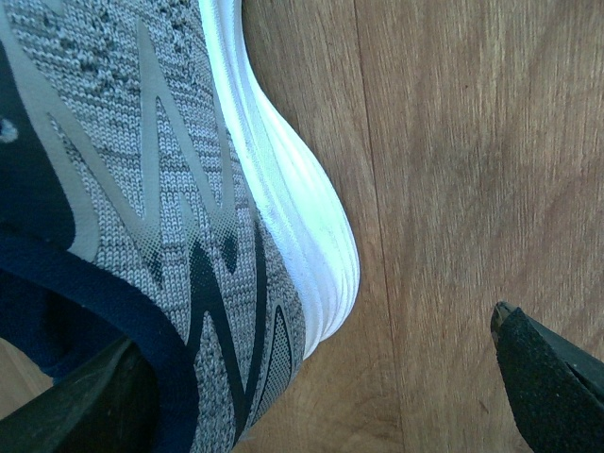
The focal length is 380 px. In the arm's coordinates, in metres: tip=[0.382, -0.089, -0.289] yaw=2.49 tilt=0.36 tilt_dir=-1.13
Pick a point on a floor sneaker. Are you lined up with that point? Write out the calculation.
Floor sneaker: pixel (142, 189)
Spot straight below the gripper: (369, 233)
Gap right in the picture: about -0.039 m
Gap up in the picture: about 0.035 m
Picture right, in the arm's axes = (cos(yaw), sin(yaw)) = (cos(2.49), sin(2.49)) = (-0.795, 0.606)
Picture up, in the arm's axes = (-sin(yaw), cos(yaw)) = (-0.606, -0.795)
Move = gap right * picture right + gap up * picture up = -0.039 * (-0.795, 0.606) + 0.035 * (-0.606, -0.795) = (0.010, -0.051) m
New position = tip + move = (0.382, -0.089) + (0.010, -0.051) = (0.392, -0.140) m
Distance to move = sqrt(0.010^2 + (-0.051)^2) = 0.052 m
Lined up (within 0.02 m)? 0.052 >= 0.02, so no
